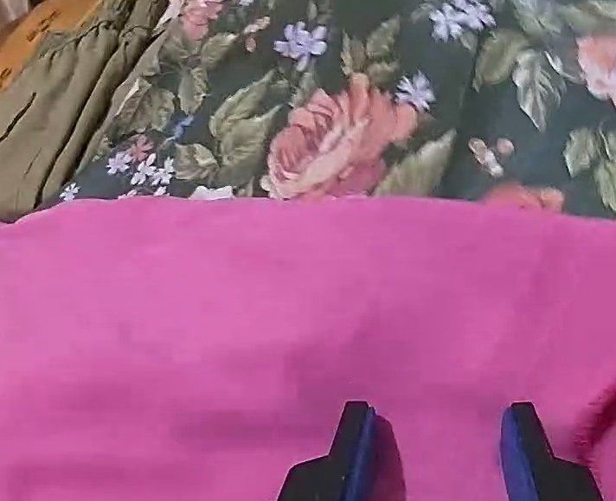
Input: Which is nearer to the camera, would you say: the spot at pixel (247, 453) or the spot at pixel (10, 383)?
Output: the spot at pixel (247, 453)
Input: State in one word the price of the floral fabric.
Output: Unknown
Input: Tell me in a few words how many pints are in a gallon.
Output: Eight pints
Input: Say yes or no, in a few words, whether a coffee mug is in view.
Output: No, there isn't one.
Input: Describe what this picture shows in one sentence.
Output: A gripper with two black and blue fingers is over a bright pink cloth, with dark floral fabric and some olive-green cloth behind it.
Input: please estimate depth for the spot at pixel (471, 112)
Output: 16.3 cm
